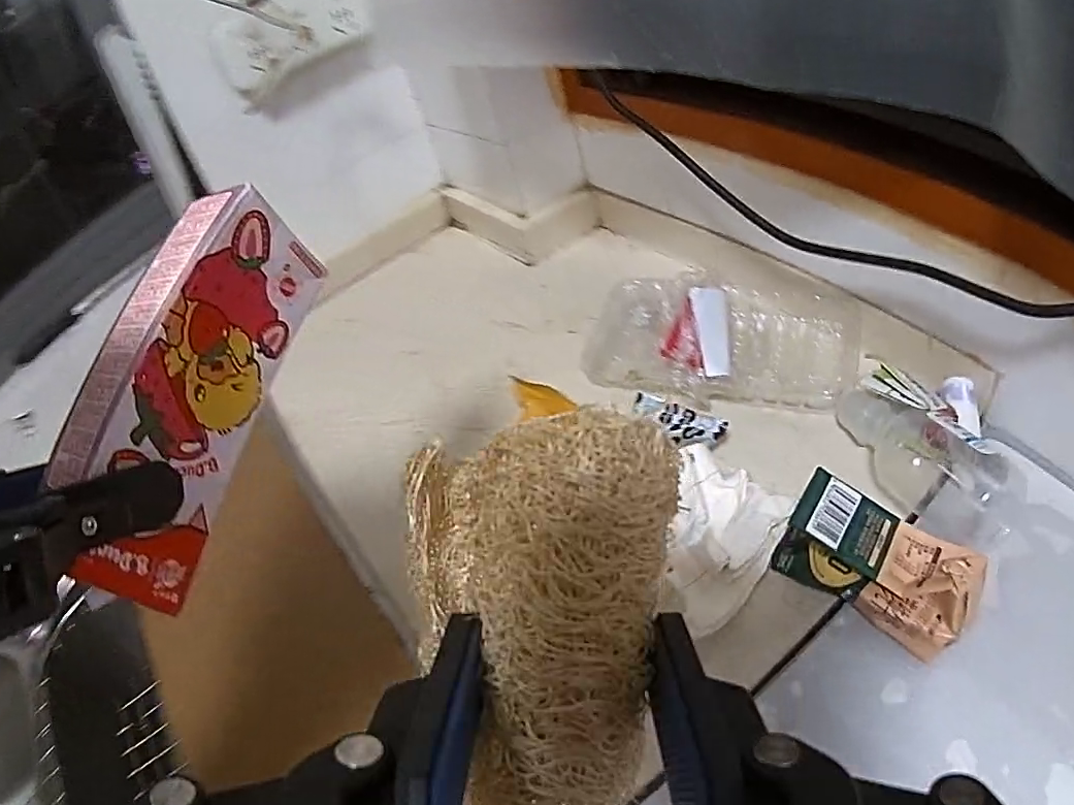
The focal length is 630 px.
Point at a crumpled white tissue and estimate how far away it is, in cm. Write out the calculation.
Pixel: (718, 530)
Endpoints: (714, 633), (738, 469)
Apparent size = √((738 − 714)² + (633 − 469)²) = 166 px
Physical size ≈ 8.5 cm
Distance = focal length × physical size ÷ apparent size = 630 × 8.5 ÷ 166 = 32.3 cm
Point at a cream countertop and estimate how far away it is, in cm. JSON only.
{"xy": [398, 334], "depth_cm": 53.1}
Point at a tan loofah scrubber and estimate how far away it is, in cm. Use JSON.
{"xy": [563, 582], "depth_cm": 10.0}
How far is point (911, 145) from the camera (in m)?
0.285
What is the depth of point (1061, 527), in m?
0.285
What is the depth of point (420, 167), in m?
0.599
